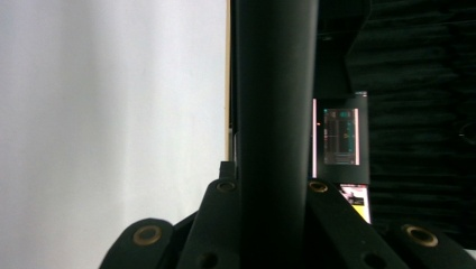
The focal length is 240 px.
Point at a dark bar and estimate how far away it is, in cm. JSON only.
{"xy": [276, 24], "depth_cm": 4.1}
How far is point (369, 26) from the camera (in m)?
2.038
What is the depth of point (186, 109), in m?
0.291
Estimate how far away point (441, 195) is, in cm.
202.3
